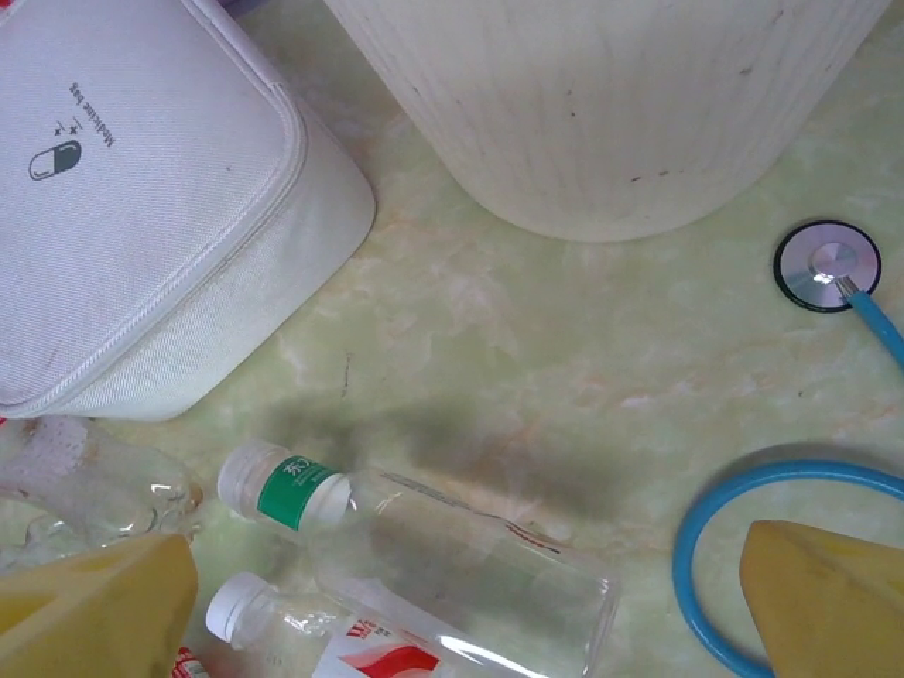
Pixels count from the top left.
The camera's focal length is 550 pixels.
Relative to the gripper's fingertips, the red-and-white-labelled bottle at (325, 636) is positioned 6.2 centimetres left, 15.7 centimetres down and 10.2 centimetres forward.
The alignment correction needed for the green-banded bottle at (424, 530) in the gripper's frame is 1.6 centimetres left and 11.2 centimetres down.
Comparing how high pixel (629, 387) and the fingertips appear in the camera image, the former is higher.
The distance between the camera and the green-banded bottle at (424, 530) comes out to 25.0 centimetres.
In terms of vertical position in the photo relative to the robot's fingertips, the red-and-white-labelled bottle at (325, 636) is further down.
